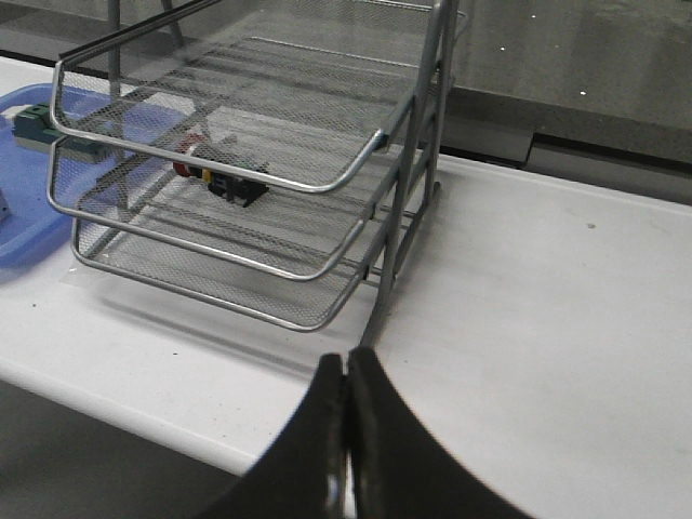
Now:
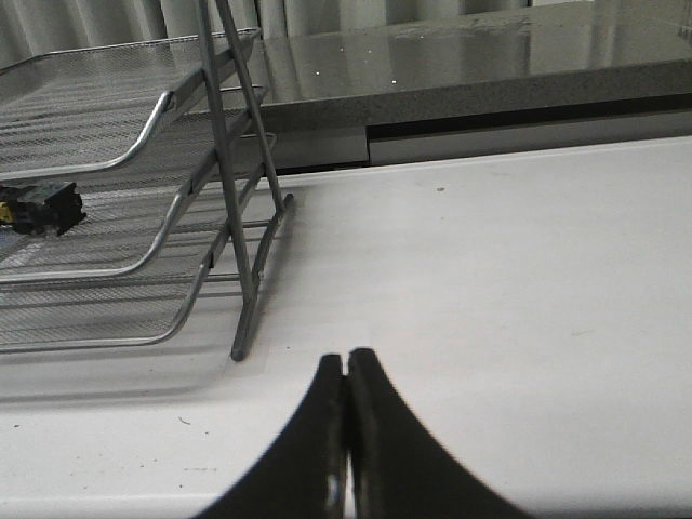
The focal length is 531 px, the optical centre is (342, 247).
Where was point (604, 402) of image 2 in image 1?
out of view
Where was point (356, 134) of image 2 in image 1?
[522, 135]
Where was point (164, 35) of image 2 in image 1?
out of view
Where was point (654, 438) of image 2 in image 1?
out of view
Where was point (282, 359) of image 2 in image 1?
[399, 372]
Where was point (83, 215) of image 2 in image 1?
[267, 190]
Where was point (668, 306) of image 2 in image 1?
out of view
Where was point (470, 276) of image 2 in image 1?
[596, 346]
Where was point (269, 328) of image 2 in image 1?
[393, 333]
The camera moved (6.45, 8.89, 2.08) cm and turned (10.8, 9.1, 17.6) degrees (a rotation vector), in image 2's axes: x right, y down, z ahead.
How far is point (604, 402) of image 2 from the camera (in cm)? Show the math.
Same point in image 1: out of view, so can't triangulate
Depth ≈ 32.2 cm
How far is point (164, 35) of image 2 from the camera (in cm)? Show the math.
Same point in image 1: out of view, so can't triangulate
Depth ≈ 130.1 cm
